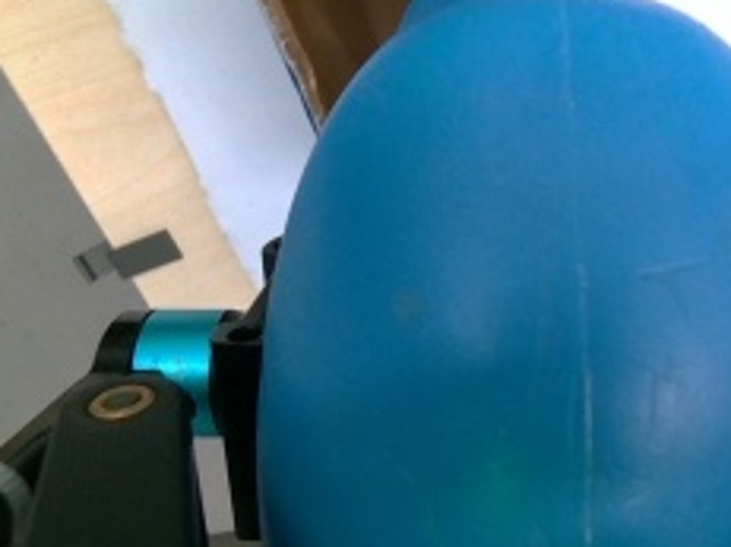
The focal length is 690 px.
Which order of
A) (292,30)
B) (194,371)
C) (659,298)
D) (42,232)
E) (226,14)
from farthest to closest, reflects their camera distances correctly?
(42,232)
(226,14)
(292,30)
(194,371)
(659,298)

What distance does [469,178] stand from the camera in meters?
0.07

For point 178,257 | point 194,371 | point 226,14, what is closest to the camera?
point 194,371

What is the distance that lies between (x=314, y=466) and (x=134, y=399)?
0.077 feet

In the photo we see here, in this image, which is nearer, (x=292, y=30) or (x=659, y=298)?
(x=659, y=298)

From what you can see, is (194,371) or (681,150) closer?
(681,150)

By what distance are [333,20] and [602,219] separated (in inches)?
9.03

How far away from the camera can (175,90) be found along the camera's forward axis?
0.38 metres

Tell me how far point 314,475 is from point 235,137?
1.107ft

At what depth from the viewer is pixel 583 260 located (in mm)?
64

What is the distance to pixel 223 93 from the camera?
37.7 centimetres

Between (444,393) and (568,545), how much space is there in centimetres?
1.7

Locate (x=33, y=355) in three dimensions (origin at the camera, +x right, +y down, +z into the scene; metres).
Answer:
(-0.559, 0.140, 1.241)

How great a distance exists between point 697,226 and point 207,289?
0.39m

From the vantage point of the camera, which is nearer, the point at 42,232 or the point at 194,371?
the point at 194,371

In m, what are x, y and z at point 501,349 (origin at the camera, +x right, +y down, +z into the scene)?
(0.013, 0.007, 0.064)

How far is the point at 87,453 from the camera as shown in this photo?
0.07 m

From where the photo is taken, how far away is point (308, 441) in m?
0.07

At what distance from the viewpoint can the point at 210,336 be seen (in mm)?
92

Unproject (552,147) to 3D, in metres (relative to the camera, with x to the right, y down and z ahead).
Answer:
(0.019, -0.013, 0.068)

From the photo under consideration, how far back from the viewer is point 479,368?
64 millimetres

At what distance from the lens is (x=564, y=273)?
6.4 centimetres
